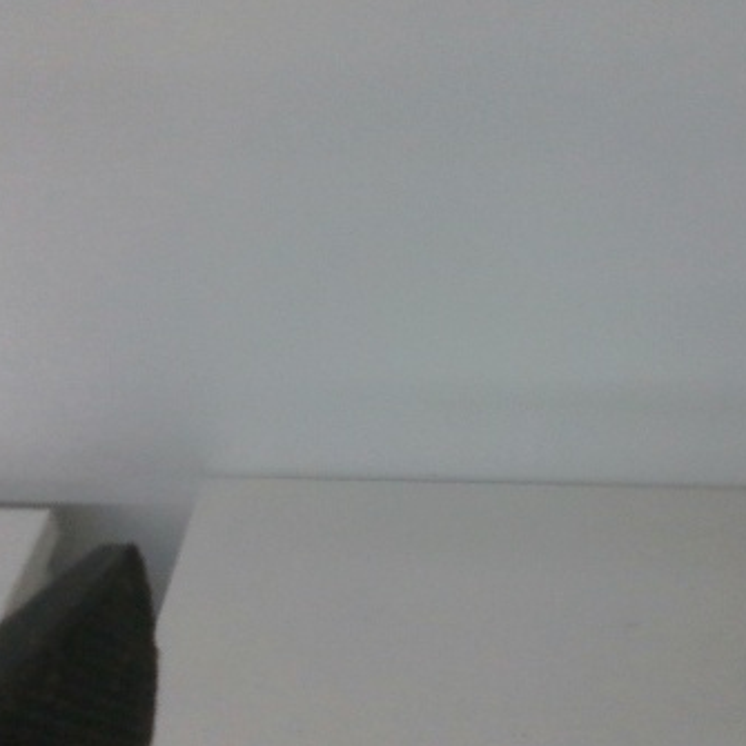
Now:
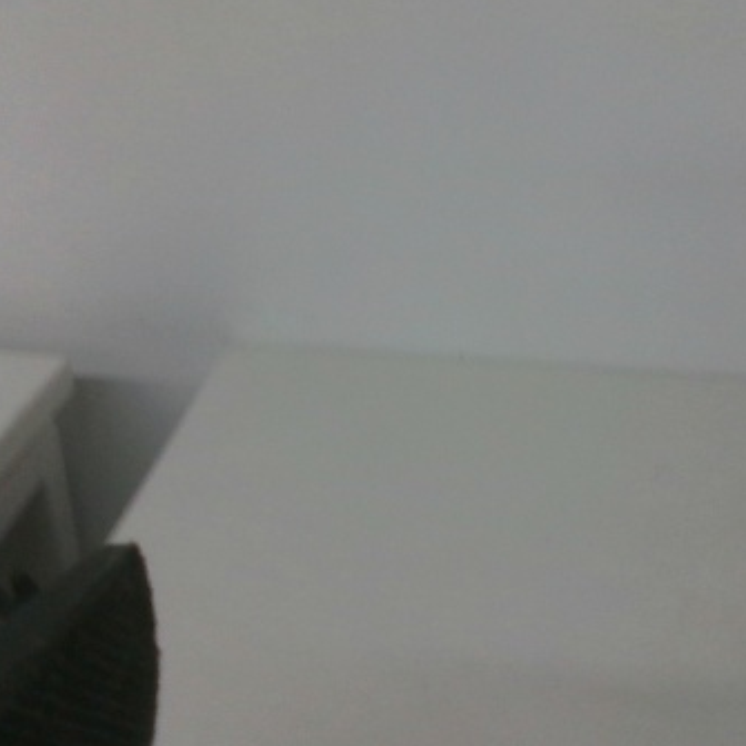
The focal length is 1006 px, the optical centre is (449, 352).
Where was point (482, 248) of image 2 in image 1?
[453, 396]
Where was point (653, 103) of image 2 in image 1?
[614, 270]
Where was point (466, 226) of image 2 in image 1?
[436, 379]
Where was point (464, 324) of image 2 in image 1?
[440, 458]
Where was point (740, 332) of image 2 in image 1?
[708, 455]
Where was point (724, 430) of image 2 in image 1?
[695, 568]
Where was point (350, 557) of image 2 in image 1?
out of view
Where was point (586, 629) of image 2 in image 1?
out of view
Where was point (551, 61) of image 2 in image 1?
[509, 239]
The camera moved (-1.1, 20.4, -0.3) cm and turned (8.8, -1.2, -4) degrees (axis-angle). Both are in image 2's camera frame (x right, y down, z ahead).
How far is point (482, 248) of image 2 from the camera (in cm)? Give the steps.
Same point in image 1: (453, 396)
Lens distortion: small
Without the rotation = (453, 396) rotated by (-8.8, 1.2, 4) degrees = (466, 554)
Parallax in y = 554 - 248 = 306 px
Pixels from centre = 554 - 352 = 202 px
Depth = (focal length * move down - pixels from centre * move ahead) / parallax = (1006 * 20.4 - 202 * (-0.3)) / 306 = (20522.4 - (-60.6)) / 306 = 20583 / 306 = 67.3 cm
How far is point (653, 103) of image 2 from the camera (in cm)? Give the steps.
Same point in image 1: (614, 270)
Lens distortion: small
Without the rotation = (614, 270) rotated by (-8.8, 1.2, 4) degrees = (636, 437)
Parallax in y = 437 - 103 = 334 px
Pixels from centre = 437 - 352 = 85 px
Depth = (focal length * move down - pixels from centre * move ahead) / parallax = (1006 * 20.4 - 85 * (-0.3)) / 334 = (20522.4 - (-25.5)) / 334 = 20547.9 / 334 = 61.5 cm
